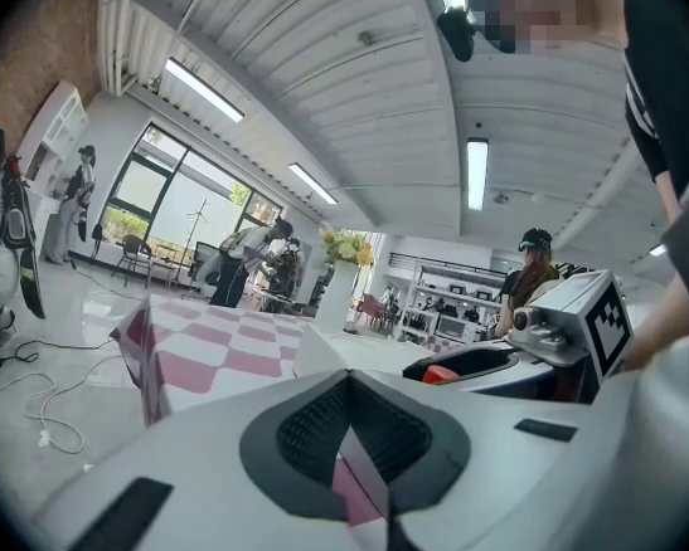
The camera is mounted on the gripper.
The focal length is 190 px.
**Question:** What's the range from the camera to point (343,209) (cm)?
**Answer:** 455.5 cm

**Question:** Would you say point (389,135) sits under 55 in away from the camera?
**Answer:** no

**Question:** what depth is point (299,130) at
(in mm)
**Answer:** 2284 mm

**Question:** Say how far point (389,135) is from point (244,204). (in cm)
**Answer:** 356.3 cm

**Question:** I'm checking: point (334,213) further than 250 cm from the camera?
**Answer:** yes

